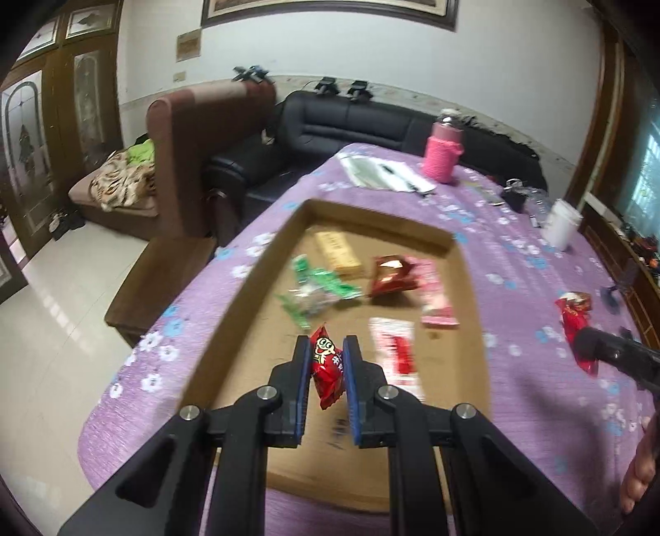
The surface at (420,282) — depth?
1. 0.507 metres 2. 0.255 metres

2

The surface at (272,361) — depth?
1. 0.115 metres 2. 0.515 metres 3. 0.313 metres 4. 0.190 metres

4

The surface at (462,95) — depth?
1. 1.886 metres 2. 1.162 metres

2

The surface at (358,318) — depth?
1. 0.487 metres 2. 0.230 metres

2

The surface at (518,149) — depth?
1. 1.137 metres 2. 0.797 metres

1

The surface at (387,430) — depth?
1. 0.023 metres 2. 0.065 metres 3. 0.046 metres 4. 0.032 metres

2

